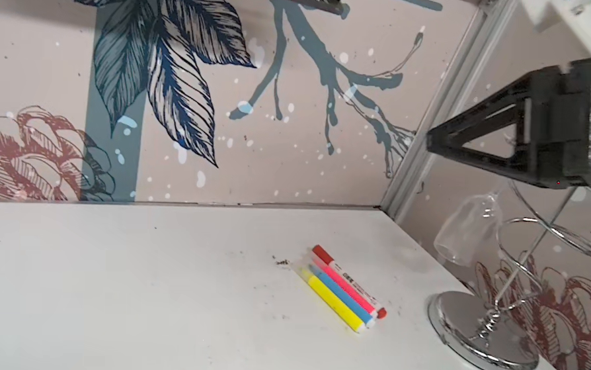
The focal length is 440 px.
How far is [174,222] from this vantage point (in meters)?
0.652

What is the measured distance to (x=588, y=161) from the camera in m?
0.317

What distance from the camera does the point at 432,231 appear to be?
961mm

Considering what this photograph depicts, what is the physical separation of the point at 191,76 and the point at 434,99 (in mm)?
491

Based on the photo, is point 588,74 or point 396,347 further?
point 396,347

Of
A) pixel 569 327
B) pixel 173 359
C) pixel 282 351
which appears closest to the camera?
pixel 173 359

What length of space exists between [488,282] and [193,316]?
57.9 cm

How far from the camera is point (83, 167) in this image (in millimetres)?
627

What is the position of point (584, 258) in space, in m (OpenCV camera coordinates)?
(0.414, 0.108, 0.751)

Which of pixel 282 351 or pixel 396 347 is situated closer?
pixel 282 351

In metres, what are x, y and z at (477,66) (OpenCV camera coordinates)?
(0.309, -0.190, 0.901)

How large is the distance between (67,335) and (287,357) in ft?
0.805

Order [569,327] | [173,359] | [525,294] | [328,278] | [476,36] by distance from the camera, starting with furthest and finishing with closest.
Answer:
[476,36], [525,294], [569,327], [328,278], [173,359]

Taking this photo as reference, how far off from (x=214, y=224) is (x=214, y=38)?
25.6cm

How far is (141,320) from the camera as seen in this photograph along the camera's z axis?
1.519ft

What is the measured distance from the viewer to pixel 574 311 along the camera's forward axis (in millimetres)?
756

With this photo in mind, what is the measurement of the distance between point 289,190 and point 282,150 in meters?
0.083

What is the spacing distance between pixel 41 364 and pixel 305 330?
12.28 inches

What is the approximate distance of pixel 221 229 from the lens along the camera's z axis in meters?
0.680

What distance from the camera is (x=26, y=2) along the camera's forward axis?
1.664ft

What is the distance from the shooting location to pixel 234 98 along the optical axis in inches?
28.53

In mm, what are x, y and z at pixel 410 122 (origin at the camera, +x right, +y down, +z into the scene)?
(211, -107, 946)

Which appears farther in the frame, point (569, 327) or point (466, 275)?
point (466, 275)
